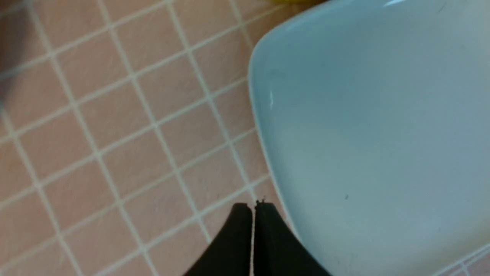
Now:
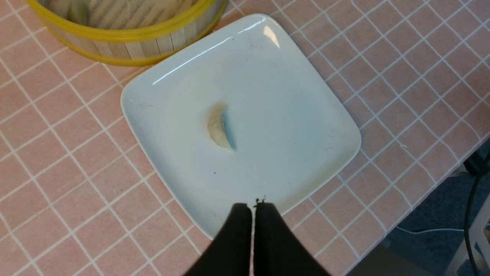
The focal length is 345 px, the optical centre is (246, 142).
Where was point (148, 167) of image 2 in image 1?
[259, 169]
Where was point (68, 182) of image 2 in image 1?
[148, 168]
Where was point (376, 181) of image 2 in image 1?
out of view
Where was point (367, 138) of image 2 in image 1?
out of view
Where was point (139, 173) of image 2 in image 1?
[245, 176]
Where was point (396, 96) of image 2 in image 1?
out of view
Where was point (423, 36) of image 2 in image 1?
out of view
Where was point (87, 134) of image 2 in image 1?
[183, 103]
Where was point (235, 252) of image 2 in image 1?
on the gripper
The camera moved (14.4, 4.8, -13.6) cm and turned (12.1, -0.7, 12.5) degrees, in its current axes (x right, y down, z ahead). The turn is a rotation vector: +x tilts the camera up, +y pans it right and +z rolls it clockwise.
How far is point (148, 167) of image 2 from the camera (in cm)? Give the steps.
Match in image 1: (259, 169)
Lens distortion: small
Corrected for the turn = (259, 169) rotated by (-12.1, 0.7, -12.5) degrees = (278, 240)
Shift in x = 278 - 148 = 130 px
Pixels from centre = 278 - 246 = 32 px
Depth = (focal length * move right - pixels from centre * move ahead) / shift = (345 * 14.4 - 32 * (-13.6)) / 130 = (4968 - (-435.2)) / 130 = 5403.2 / 130 = 41.6 cm
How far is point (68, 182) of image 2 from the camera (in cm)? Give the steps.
Match in image 1: (148, 168)
Lens distortion: small
Corrected for the turn = (148, 168) rotated by (-12.1, 0.7, -12.5) degrees = (165, 264)
Shift in x = 165 - 68 = 97 px
Pixels from centre = 165 - 246 = -81 px
Depth = (focal length * move right - pixels from centre * move ahead) / shift = (345 * 14.4 - (-81) * (-13.6)) / 97 = (4968 - 1101.6) / 97 = 3866.4 / 97 = 39.9 cm
